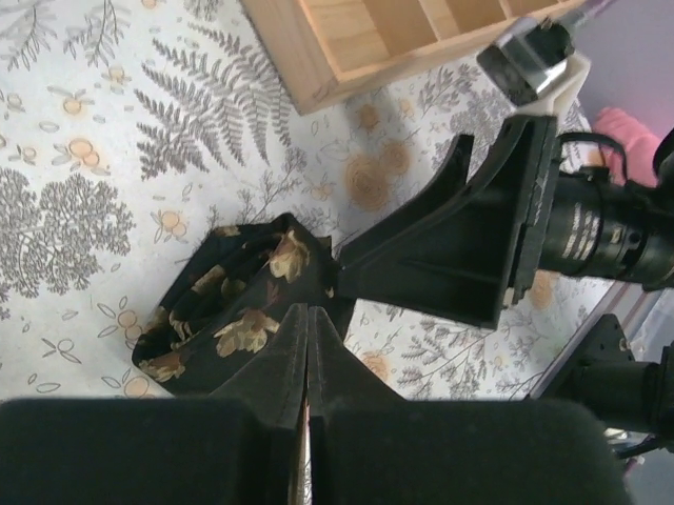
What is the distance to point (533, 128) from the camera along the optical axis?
0.657ft

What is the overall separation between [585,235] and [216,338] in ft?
0.639

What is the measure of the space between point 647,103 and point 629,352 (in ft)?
1.009

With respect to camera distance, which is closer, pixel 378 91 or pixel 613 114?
pixel 378 91

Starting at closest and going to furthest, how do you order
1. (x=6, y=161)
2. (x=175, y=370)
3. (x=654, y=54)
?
(x=175, y=370) < (x=6, y=161) < (x=654, y=54)

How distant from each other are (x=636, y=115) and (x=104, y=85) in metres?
0.613

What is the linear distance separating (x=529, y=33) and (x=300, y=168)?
0.515 feet

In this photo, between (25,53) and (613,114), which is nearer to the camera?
(25,53)

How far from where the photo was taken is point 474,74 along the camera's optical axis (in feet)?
1.481

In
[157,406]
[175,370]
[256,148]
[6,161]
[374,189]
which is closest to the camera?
[157,406]

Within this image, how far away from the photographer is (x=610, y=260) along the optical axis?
248mm

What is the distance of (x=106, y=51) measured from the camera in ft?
0.834

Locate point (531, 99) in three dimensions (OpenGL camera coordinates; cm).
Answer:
(10.4, 8.2, -24.8)

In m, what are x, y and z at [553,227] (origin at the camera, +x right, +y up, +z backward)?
(0.113, 0.013, -0.242)

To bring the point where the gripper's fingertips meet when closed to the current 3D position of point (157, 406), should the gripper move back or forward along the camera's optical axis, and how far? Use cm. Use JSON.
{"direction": "back", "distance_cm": 11.6}

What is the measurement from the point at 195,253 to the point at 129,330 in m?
0.057

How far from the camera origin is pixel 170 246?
0.839 ft

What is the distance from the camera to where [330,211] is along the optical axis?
1.063 feet

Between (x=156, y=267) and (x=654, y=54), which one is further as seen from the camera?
(x=654, y=54)

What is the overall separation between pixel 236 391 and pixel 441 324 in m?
0.308

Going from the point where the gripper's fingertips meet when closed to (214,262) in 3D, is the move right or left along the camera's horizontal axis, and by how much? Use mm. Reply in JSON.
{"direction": "left", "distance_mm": 61}

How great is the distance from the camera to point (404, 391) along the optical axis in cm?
33.3

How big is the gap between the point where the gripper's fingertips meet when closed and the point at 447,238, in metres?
0.099

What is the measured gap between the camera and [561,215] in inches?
9.48

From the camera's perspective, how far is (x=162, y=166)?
26.1 centimetres

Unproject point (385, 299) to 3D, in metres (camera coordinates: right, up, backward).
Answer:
(0.025, -0.024, -0.232)

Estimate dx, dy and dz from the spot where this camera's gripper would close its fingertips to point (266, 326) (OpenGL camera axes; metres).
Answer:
(-0.023, -0.014, -0.057)
